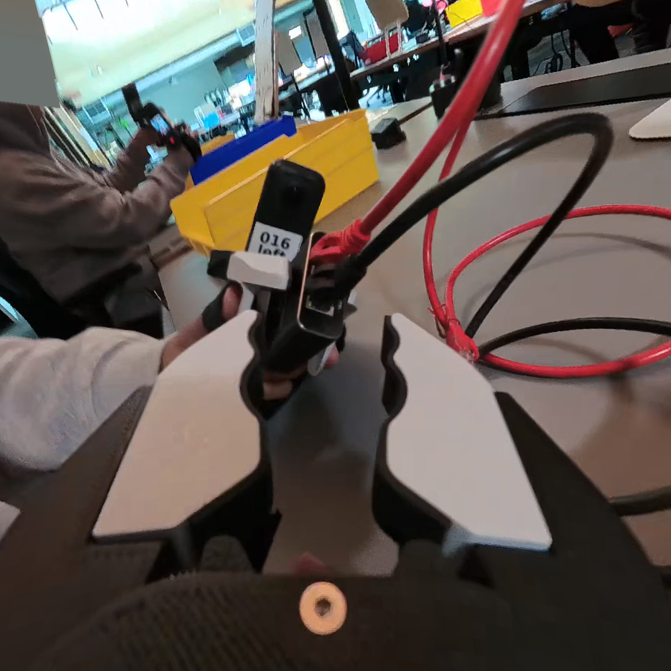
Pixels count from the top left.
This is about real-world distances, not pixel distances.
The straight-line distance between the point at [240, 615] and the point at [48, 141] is 121.5 cm.
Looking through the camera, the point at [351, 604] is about 5.1 cm away.
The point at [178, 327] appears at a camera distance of 48.5 cm.
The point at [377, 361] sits 28.7 cm from the camera.
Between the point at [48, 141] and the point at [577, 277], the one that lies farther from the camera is the point at [48, 141].
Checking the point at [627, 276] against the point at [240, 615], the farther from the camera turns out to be the point at [627, 276].
